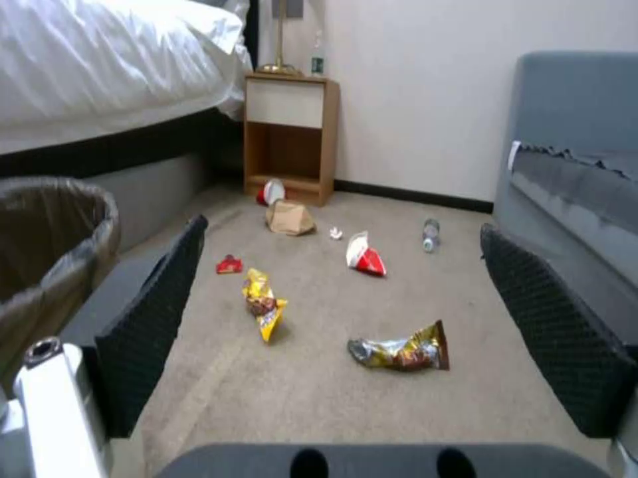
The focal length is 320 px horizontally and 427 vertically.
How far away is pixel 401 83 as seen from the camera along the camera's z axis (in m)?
1.496

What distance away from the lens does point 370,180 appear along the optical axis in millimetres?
1654

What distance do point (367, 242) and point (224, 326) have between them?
0.457m

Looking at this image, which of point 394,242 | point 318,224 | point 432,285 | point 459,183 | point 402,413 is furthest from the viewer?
point 459,183

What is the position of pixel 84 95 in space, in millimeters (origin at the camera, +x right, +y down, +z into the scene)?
(-548, -248, 745)

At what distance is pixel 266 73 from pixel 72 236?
1120 mm

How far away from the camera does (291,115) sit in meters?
1.368

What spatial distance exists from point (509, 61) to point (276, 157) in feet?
3.617

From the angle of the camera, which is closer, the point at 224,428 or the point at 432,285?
the point at 224,428

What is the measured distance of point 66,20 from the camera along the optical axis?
704mm

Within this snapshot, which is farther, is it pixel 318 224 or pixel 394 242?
pixel 318 224

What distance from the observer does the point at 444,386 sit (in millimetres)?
584

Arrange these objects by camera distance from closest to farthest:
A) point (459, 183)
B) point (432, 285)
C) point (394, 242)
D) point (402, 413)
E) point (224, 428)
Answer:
1. point (224, 428)
2. point (402, 413)
3. point (432, 285)
4. point (394, 242)
5. point (459, 183)

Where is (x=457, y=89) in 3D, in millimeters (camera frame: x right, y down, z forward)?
(618, -499, 1446)

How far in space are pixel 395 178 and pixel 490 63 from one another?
550 mm

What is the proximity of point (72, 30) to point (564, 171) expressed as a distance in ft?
3.859

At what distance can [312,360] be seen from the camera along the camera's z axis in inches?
24.38

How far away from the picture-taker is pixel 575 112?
3.968ft

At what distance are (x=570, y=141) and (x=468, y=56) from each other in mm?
480

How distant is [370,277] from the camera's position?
0.927m

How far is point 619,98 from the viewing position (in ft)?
3.797

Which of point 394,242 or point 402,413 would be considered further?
point 394,242

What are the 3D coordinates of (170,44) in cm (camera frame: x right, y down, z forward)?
(-46.5, -45.2, 99.8)
